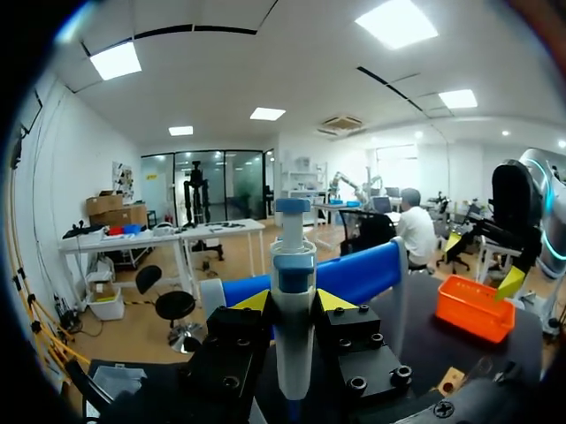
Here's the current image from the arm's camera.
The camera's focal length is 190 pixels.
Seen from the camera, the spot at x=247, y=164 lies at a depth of 555 cm.
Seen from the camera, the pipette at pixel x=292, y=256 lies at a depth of 10 cm.
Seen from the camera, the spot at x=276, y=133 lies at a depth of 474 cm.
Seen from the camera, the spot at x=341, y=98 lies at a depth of 255 cm.
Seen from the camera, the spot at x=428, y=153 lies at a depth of 402 cm.
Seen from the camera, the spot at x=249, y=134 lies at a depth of 470 cm.
